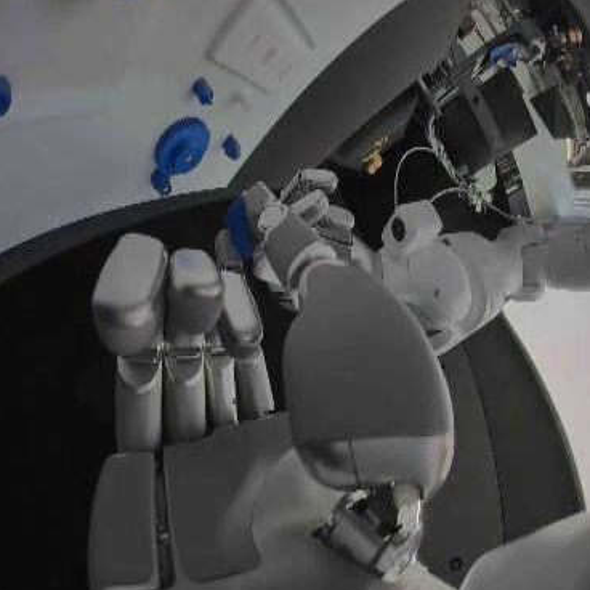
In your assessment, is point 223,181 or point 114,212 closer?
point 114,212

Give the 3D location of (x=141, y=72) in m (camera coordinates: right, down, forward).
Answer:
(-0.099, -0.121, 0.090)

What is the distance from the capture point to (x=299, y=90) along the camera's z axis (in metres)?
0.235

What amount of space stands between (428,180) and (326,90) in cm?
252.2

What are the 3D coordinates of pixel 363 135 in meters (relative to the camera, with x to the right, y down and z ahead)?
(0.461, -0.827, 1.234)

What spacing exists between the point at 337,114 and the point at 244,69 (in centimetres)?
31.4

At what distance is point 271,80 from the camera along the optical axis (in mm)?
185

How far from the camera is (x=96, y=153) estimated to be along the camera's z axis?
0.109 meters

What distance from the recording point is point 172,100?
13.1cm

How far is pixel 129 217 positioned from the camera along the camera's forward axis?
0.703 ft

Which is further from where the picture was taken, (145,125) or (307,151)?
(307,151)

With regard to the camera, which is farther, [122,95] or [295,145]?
[295,145]

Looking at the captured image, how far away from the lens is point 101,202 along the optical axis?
153mm

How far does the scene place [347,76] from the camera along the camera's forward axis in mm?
277

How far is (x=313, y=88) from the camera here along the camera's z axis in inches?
10.28

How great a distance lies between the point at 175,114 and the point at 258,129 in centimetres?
14.1

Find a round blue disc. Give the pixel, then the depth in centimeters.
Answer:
[183, 148], 16.9 centimeters

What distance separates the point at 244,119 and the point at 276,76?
0.061m
